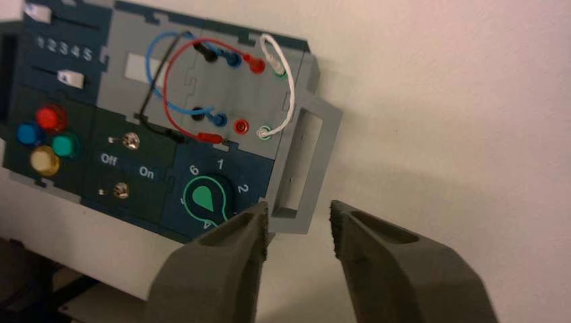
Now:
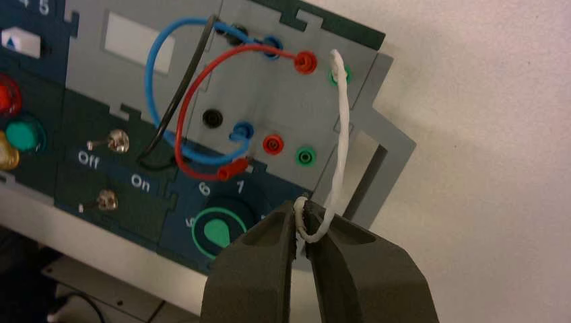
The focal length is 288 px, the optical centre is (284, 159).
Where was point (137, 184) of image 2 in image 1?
[144, 173]
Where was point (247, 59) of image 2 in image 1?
[219, 69]
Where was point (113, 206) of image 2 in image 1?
[125, 195]
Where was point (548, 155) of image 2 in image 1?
[471, 127]
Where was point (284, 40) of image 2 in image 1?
[242, 54]
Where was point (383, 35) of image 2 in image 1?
[305, 42]
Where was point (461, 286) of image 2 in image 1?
hidden
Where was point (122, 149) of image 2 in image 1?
[134, 146]
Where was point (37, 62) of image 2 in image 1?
[79, 93]
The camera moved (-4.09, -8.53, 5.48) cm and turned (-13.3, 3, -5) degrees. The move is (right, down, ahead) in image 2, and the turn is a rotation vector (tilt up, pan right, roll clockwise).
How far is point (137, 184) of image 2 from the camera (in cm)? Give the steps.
Same point in image 1: (144, 173)
Lens distortion: small
Without the rotation = (144, 173) rotated by (13.3, -3, 5) degrees = (124, 91)
Parallax in y = 91 − 184 = -93 px
Pixels from centre = 91 − 159 = -68 px
Depth = (focal length × move down − pixels from centre × move ahead) ÷ parallax = (288 × (-8.53) − (-68) × 5.48) ÷ (-93) = (-2456.64 − (-372.64)) ÷ (-93) = -2084 ÷ (-93) = 22.4 cm
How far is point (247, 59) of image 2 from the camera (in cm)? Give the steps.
Same point in image 1: (219, 69)
Lens distortion: small
Without the rotation = (219, 69) rotated by (13.3, -3, 5) degrees = (207, -21)
Parallax in y = -21 − 59 = -80 px
Pixels from centre = -21 − 159 = -180 px
Depth = (focal length × move down − pixels from centre × move ahead) ÷ parallax = (288 × (-8.53) − (-180) × 5.48) ÷ (-80) = (-2456.64 − (-986.4)) ÷ (-80) = -1470.24 ÷ (-80) = 18.4 cm
